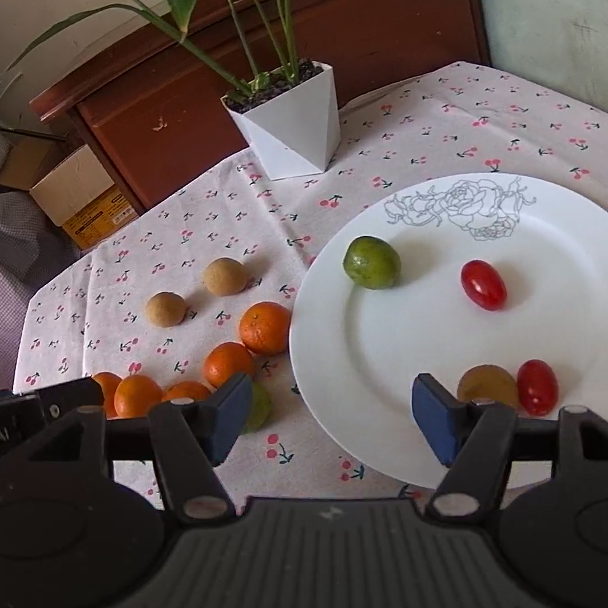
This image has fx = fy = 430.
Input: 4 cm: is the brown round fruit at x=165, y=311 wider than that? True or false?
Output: False
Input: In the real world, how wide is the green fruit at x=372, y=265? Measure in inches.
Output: 1.3 in
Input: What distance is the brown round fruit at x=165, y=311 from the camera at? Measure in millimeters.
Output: 279 mm
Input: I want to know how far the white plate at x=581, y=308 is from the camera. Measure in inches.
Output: 7.6 in
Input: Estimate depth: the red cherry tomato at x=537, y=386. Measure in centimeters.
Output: 16.1 cm
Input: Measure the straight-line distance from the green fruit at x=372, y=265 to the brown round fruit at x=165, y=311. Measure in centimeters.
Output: 14.7 cm
